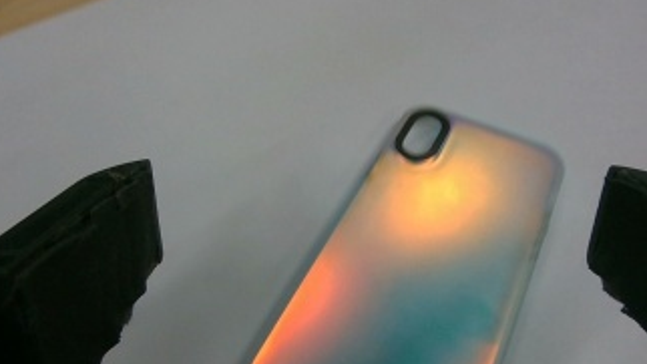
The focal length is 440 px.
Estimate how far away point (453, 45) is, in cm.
24.7
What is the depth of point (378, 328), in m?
0.160
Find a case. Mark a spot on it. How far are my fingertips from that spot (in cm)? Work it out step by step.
Where the fingertips would meet: pixel (370, 192), depth ≈ 11.4 cm
Case: pixel (420, 262), depth ≈ 17.5 cm
Forward = object depth - fingertip depth = 17.5 - 11.4 = 6.1 cm
Right of the fingertips ≈ 2.5 cm
Down from the fingertips ≈ 3.2 cm
Distance = sqrt(forward^2 + right^2 + down^2) = sqrt(6.1^2 + 2.5^2 + 3.2^2) = 7.3 cm
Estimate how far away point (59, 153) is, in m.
0.210
